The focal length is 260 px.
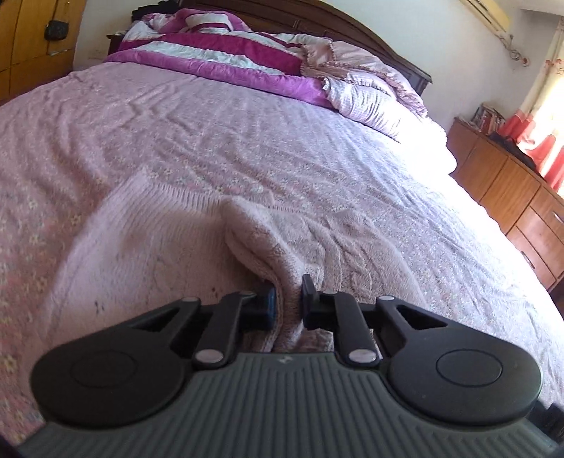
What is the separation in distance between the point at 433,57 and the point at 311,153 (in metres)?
2.022

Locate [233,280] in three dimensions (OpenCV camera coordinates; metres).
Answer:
(-0.036, 0.043, 0.170)

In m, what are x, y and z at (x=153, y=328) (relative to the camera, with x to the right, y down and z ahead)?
(-0.046, 0.039, 0.077)

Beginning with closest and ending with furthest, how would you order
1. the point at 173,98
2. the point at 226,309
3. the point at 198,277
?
the point at 226,309
the point at 198,277
the point at 173,98

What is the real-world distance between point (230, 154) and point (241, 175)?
70 millimetres

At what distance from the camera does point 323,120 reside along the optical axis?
0.842m

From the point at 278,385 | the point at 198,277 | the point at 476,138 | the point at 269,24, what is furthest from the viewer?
the point at 476,138

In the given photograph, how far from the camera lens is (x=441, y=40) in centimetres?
153.5

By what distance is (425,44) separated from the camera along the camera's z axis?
157.8cm

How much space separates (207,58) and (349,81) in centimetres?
68.3

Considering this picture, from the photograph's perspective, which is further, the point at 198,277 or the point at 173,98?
the point at 173,98

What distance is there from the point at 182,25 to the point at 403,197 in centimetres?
164.3

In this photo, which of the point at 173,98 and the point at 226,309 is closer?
the point at 226,309

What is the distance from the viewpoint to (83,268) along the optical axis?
123 mm

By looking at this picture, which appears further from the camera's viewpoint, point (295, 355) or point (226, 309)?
point (226, 309)

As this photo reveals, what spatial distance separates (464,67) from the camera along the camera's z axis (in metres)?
1.649

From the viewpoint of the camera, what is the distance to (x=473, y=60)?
160.0 centimetres

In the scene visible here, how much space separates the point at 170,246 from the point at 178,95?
23.15 inches

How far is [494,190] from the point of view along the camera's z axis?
143.9 cm

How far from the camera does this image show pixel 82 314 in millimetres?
104

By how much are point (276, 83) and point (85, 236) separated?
0.963 metres

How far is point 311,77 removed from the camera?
999mm

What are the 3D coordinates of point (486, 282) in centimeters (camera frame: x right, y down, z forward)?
(37.2, 12.2, 37.2)
